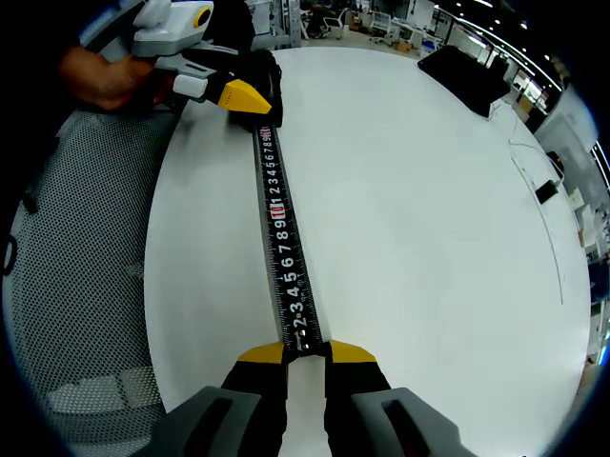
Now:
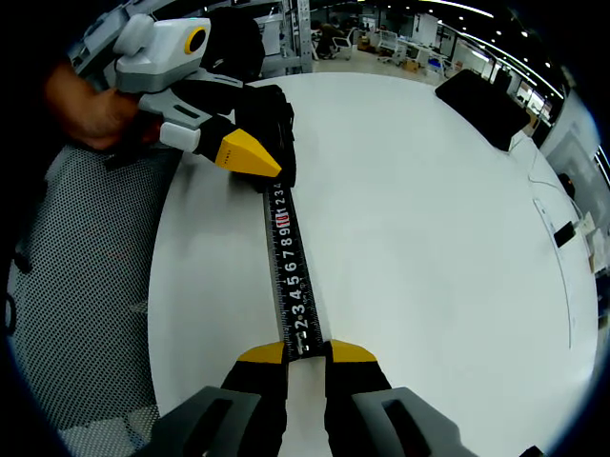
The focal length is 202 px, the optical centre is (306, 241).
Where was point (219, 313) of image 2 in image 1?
[211, 233]
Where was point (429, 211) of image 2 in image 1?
[402, 152]
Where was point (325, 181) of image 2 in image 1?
[308, 127]
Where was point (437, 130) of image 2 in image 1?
[417, 95]
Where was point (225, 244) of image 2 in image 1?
[219, 178]
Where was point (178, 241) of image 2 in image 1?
[177, 182]
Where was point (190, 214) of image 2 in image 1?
[188, 160]
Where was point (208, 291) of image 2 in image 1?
[202, 217]
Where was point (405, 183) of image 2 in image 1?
[380, 130]
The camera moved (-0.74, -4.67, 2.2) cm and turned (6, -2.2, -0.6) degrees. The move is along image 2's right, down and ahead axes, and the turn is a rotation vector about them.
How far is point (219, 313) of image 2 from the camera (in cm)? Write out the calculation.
Same point in image 1: (211, 233)
Lens distortion: too large to triangulate
Estimated depth ≈ 14.0 cm
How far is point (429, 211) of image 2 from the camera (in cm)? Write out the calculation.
Same point in image 1: (402, 152)
Lens distortion: too large to triangulate
Estimated depth ≈ 17.2 cm
